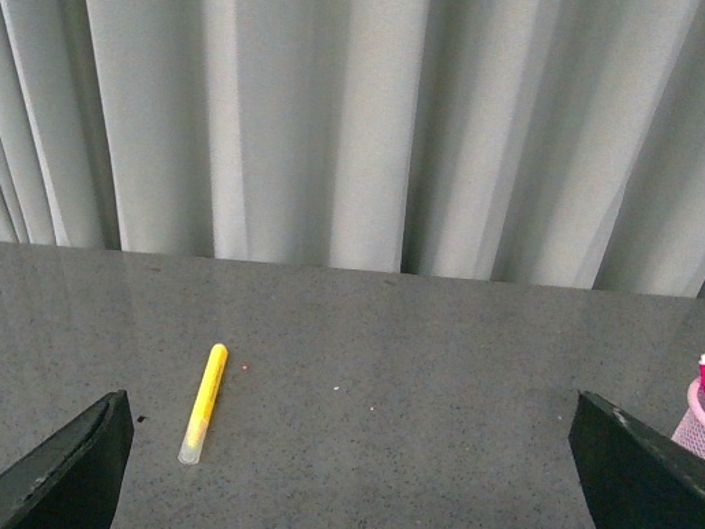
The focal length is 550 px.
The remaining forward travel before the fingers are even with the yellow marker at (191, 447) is 0.221m.
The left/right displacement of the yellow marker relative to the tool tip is 0.087m to the left.
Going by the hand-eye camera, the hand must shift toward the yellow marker down.
